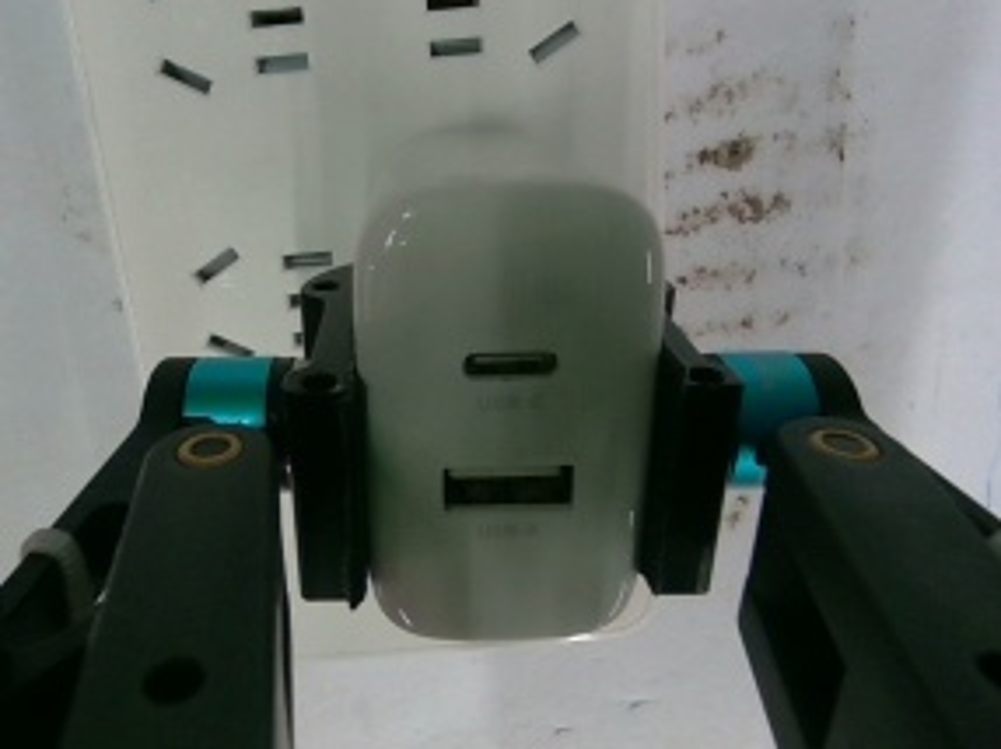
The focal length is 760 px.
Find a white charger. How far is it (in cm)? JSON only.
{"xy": [505, 257], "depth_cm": 8.1}
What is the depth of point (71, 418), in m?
0.158
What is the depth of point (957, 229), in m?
0.148
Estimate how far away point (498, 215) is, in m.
0.080
